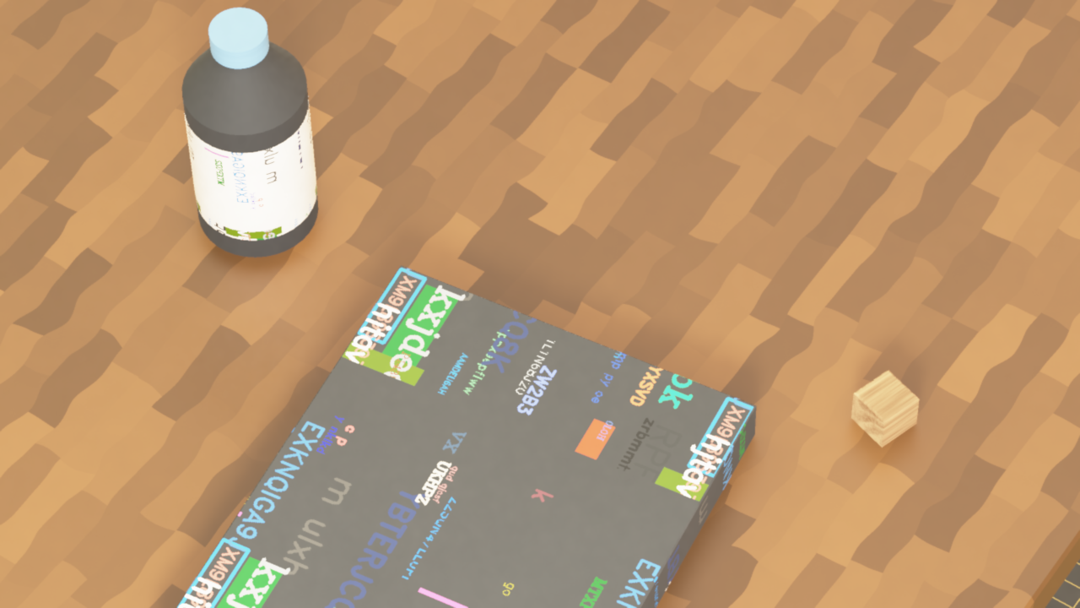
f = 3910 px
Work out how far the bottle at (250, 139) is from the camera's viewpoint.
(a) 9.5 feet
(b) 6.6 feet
b
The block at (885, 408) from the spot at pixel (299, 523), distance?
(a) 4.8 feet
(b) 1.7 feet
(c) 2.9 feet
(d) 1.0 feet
d
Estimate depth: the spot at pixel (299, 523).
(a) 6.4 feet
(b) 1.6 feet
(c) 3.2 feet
a
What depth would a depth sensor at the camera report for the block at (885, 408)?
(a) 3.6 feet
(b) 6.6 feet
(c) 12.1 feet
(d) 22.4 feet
b
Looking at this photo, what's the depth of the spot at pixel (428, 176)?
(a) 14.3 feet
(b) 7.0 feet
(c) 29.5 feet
b
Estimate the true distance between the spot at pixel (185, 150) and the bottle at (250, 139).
0.4 feet
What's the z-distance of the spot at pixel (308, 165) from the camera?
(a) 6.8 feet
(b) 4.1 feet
a
